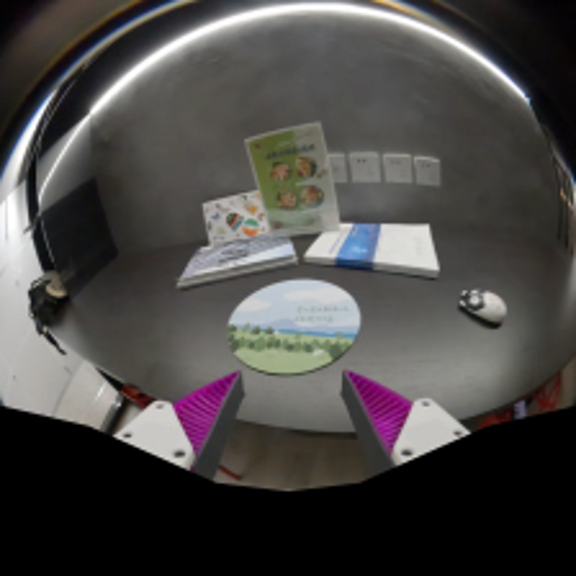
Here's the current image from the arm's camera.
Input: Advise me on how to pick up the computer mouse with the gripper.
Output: Grip it gently across its narrower sides, avoiding pressure on the buttons and scroll wheel.
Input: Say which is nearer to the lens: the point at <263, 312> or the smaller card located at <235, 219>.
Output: point at <263, 312>
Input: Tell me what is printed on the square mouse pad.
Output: The pad is round, not square; it shows a landscape with trees, sky and some text.
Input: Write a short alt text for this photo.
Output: Gripper facing a dark desk with booklets and a mouse
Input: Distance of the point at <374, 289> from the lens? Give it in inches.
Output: 15.6
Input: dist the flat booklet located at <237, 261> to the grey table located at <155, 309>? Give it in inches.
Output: 9.5
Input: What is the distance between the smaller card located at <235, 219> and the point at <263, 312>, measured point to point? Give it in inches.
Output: 16.6
